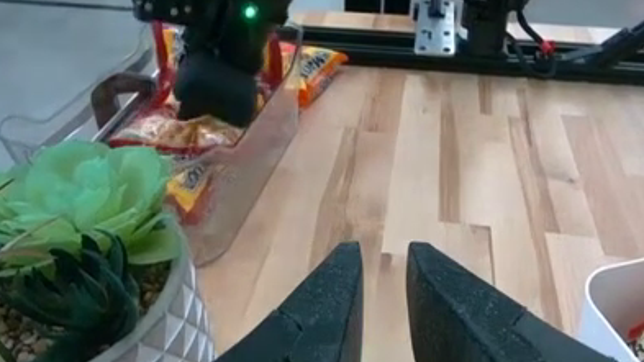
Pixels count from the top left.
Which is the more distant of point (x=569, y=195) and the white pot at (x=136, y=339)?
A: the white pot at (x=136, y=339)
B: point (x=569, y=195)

B: point (x=569, y=195)

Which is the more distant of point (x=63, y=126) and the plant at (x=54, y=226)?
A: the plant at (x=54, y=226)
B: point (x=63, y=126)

B: point (x=63, y=126)

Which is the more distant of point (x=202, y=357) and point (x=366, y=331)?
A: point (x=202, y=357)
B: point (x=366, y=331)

B: point (x=366, y=331)

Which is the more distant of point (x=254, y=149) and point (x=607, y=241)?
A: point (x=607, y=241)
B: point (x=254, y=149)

B: point (x=254, y=149)

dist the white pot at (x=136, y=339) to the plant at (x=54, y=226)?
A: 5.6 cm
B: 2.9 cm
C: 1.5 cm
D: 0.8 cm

A: 5.6 cm

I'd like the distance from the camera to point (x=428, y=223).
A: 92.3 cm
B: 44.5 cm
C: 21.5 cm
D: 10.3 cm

B: 44.5 cm

